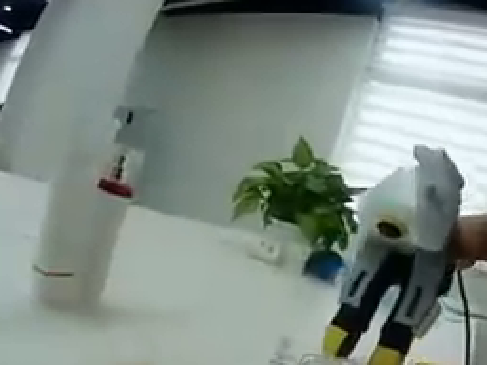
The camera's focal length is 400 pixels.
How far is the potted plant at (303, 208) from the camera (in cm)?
117.7
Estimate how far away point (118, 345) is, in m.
0.300
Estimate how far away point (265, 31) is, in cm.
325.5
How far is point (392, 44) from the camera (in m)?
2.767
